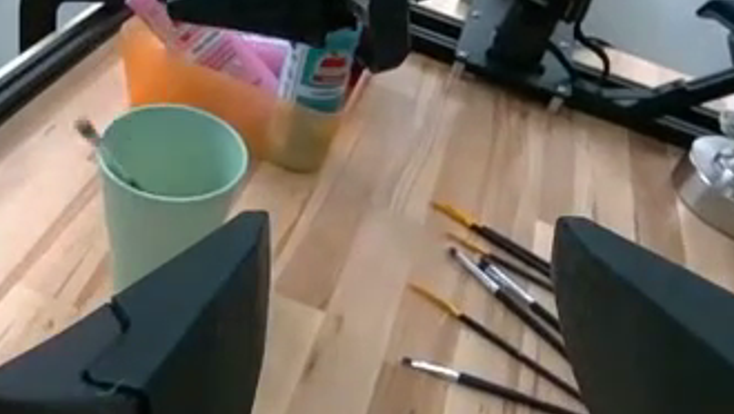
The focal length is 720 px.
Camera depth of the pink bottle located at 192,5 relative to the teal bottle located at 328,87: closer.
Increasing the gripper's distance from the teal bottle located at 328,87 requires a lateral move to the right.
The pink bottle located at 192,5, when compared with the teal bottle located at 328,87 in the photo, sits on the left.
The answer for where the pink bottle located at 192,5 is vertically in the image relative to the teal bottle located at 328,87 is up.
